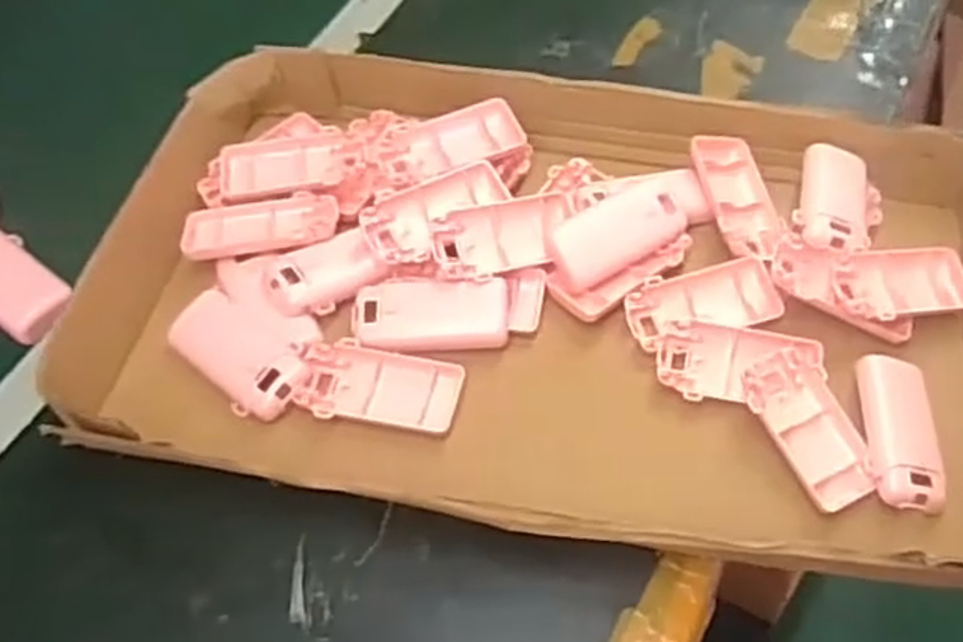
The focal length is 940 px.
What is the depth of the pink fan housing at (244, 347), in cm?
55.8
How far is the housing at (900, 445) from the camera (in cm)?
53.4
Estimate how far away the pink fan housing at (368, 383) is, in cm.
55.1
